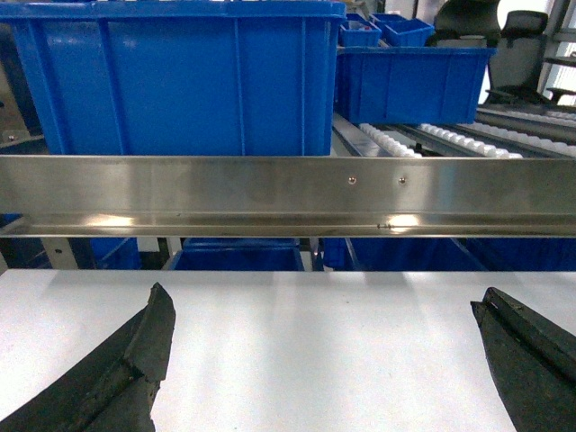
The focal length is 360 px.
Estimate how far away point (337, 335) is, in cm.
42.4
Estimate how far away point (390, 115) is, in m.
0.90
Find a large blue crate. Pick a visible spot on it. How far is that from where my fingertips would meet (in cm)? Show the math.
Where the fingertips would meet: at (328, 304), depth ≈ 10.0 cm
Large blue crate: at (180, 82), depth ≈ 37.7 cm
Ahead = object depth - fingertip depth = 37.7 - 10.0 = 27.7 cm
Right of the fingertips ≈ -13.1 cm
Down from the fingertips ≈ -16.9 cm
Distance = √(ahead² + right² + down²) = √(27.7² + (-13.1)² + (-16.9)²) = 35.0 cm
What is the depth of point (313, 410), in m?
0.34
